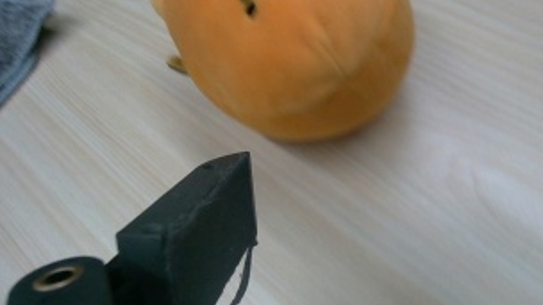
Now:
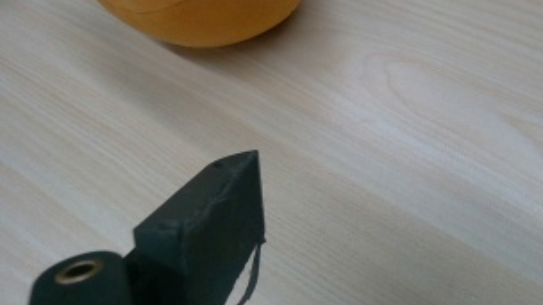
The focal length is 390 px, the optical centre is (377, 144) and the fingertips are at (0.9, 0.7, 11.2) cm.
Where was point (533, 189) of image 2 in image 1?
out of view
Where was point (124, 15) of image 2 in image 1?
[225, 109]
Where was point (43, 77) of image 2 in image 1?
[134, 146]
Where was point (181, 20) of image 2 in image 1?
[281, 122]
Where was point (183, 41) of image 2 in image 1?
[278, 135]
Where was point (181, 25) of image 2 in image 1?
[280, 126]
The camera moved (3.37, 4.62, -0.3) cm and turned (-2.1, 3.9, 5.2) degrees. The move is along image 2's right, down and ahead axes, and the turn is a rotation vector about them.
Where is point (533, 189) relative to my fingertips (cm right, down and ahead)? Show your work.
Match in image 1: out of view, so can't triangulate
Depth ≈ 18.1 cm
Right of the camera = (x - centre x) · depth / focal length = (533 - 377) · 18.1 / 390 = 7.2 cm
Down from the camera = (y - centre y) · depth / focal length = (189 - 144) · 18.1 / 390 = 2.1 cm
From the fingertips = (right, down, depth) - fingertips = (7.2, 2.1, 18.1) - (0.9, 0.7, 11.2) = (6.3, 1.4, 6.9) cm
Is that point where the fingertips would close? no
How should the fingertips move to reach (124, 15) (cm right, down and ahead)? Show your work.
Match in image 1: (225, 109)
Lens distortion: small
Corrected for the turn = (225, 109) rotated by (2.1, -3.9, -5.2) degrees = (190, 109)
Shift in y = 109 - 15 = 94 px
Pixels from centre = 109 - 144 = -35 px
Depth = (focal length · move down - pixels from centre · move ahead) / shift = (390 · 4.62 - (-35) · (-0.3)) / 94 = (1801.8 - 10.5) / 94 = 1791.3 / 94 = 19.1 cm
Right of the camera ≈ -12.6 cm
Down from the camera ≈ -6.4 cm
From the fingertips = (right, down, depth) - fingertips = (-12.6, -6.4, 19.1) - (0.9, 0.7, 11.2) = (-13.5, -7.1, 7.9) cm
Is that point where the fingertips would close? no
